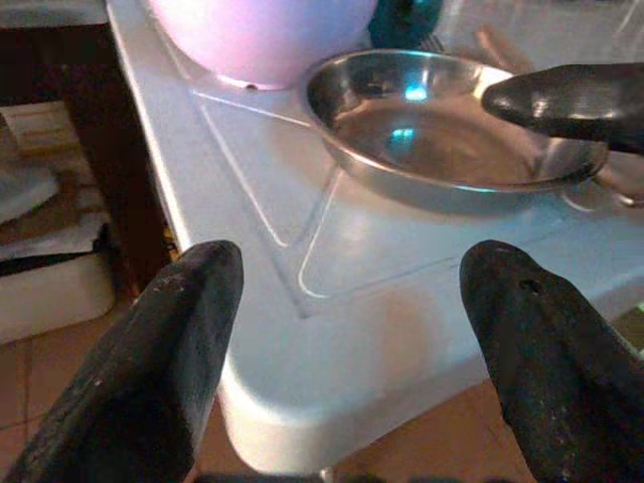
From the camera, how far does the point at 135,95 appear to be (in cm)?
25.6

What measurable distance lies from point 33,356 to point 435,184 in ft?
3.162

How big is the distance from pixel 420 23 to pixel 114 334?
29.6 cm

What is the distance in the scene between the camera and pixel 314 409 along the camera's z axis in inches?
4.61

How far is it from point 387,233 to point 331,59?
0.110 metres

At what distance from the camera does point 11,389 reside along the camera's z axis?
0.789 metres

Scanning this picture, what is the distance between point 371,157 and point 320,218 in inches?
1.37

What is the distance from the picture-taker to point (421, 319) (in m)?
0.143

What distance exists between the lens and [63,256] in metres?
0.777

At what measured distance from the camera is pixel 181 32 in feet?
0.738

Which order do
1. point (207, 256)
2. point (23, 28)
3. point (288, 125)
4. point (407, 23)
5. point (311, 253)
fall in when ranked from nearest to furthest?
point (207, 256) < point (311, 253) < point (288, 125) < point (407, 23) < point (23, 28)

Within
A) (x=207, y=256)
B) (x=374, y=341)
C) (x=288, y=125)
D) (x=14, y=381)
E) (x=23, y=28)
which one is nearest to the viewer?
(x=207, y=256)

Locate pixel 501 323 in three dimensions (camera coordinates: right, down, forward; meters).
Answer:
(0.035, 0.016, 0.080)

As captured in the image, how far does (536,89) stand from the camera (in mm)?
168

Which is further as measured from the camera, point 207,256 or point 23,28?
point 23,28

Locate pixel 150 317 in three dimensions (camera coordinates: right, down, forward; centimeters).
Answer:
(-2.8, 1.2, 6.5)

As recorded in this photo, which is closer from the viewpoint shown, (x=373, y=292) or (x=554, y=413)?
(x=554, y=413)

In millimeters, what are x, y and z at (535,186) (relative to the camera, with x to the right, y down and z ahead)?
(81, -21, 157)

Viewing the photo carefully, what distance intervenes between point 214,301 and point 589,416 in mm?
65

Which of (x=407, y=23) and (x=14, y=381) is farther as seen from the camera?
(x=14, y=381)

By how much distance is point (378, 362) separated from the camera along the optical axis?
129 mm

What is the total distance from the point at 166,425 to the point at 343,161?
139 mm

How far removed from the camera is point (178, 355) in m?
0.062
